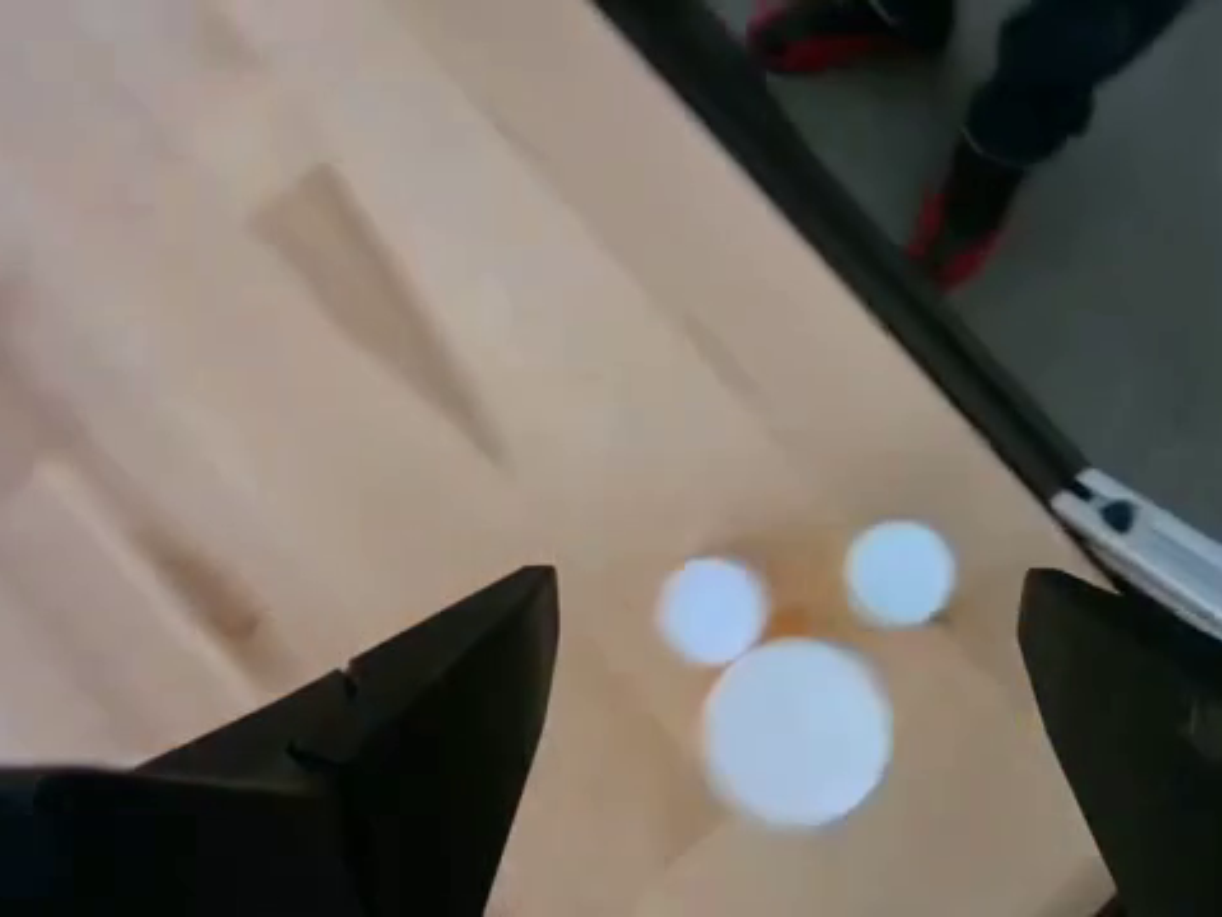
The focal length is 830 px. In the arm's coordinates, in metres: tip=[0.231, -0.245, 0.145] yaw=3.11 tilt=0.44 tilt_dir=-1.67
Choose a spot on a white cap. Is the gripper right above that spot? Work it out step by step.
White cap: pixel (795, 709)
Going straight down, the gripper lands at: (758, 576)
Offset right in the picture: about 0.008 m
Offset up in the picture: about -0.033 m
Picture right, in the arm's axes = (cos(yaw), sin(yaw)) = (cos(3.11), sin(3.11)) = (-1.000, 0.032)
Picture up, in the arm's axes = (-sin(yaw), cos(yaw)) = (-0.032, -1.000)
Move = offset right * picture right + offset up * picture up = 0.008 * (-1.000, 0.032) + (-0.033) * (-0.032, -1.000) = (-0.007, 0.033) m
New position = tip + move = (0.231, -0.245) + (-0.007, 0.033) = (0.224, -0.212) m
Length of the move = sqrt((-0.007)^2 + 0.033^2) = 0.034 m
Lined up (within 0.02 m)? 0.034 >= 0.02, so no
